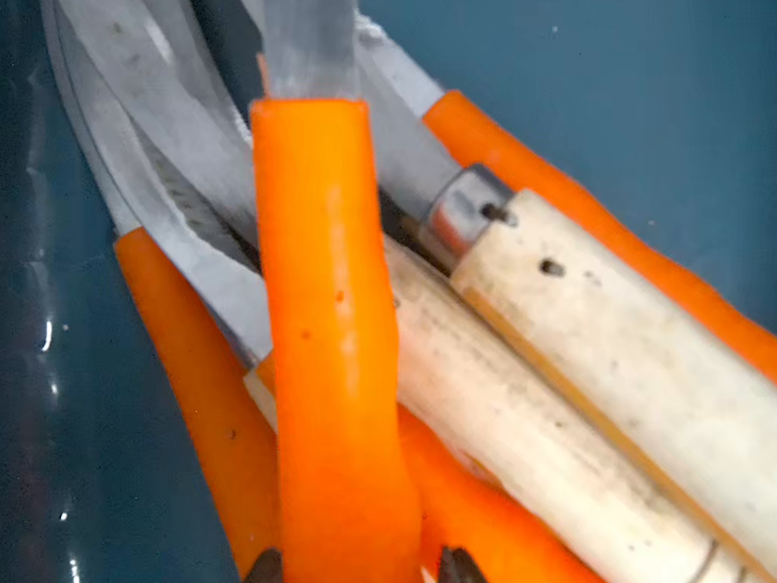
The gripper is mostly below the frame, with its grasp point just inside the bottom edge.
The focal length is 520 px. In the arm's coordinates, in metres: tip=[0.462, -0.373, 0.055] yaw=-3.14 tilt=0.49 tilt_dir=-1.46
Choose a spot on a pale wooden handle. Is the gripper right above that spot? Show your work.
Pale wooden handle: pixel (466, 384)
Where the gripper would land: (361, 564)
Offset right in the image ~ 0.019 m
Offset up in the image ~ 0.032 m
Image right, in the arm's axes = (cos(yaw), sin(yaw)) = (cos(-3.14), sin(-3.14)) = (-1.000, -0.002)
Image up, in the arm's axes = (-sin(yaw), cos(yaw)) = (0.002, -1.000)
Move = offset right * image right + offset up * image up = 0.019 * (-1.000, -0.002) + 0.032 * (0.002, -1.000) = (-0.019, -0.032) m
Goal = tip + move = (0.462, -0.373) + (-0.019, -0.032) = (0.443, -0.405) m
Distance to move = sqrt((-0.019)**2 + (-0.032)**2) = 0.037 m
Lined up (within 0.02 m)? 0.037 >= 0.02, so no
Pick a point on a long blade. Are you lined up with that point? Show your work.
Long blade: pixel (116, 30)
Where the gripper would land: (361, 564)
Offset right in the image ~ -0.052 m
Offset up in the image ~ 0.098 m
Image right, in the arm's axes = (cos(yaw), sin(yaw)) = (cos(-3.14), sin(-3.14)) = (-1.000, -0.002)
Image up, in the arm's axes = (-sin(yaw), cos(yaw)) = (0.002, -1.000)
Move = offset right * image right + offset up * image up = -0.052 * (-1.000, -0.002) + 0.098 * (0.002, -1.000) = (0.052, -0.098) m
Goal = tip + move = (0.462, -0.373) + (0.052, -0.098) = (0.514, -0.471) m
Distance to move = sqrt(0.052**2 + (-0.098)**2) = 0.111 m
Lined up (within 0.02 m)? 0.111 >= 0.02, so no
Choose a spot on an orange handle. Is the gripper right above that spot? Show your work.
Orange handle: pixel (471, 133)
Where the gripper would land: (361, 564)
Offset right in the image ~ 0.022 m
Offset up in the image ~ 0.077 m
Image right, in the arm's axes = (cos(yaw), sin(yaw)) = (cos(-3.14), sin(-3.14)) = (-1.000, -0.002)
Image up, in the arm's axes = (-sin(yaw), cos(yaw)) = (0.002, -1.000)
Move = offset right * image right + offset up * image up = 0.022 * (-1.000, -0.002) + 0.077 * (0.002, -1.000) = (-0.022, -0.077) m
Goal = tip + move = (0.462, -0.373) + (-0.022, -0.077) = (0.440, -0.450) m
Distance to move = sqrt((-0.022)**2 + (-0.077)**2) = 0.080 m
Lined up (within 0.02 m)? 0.080 >= 0.02, so no
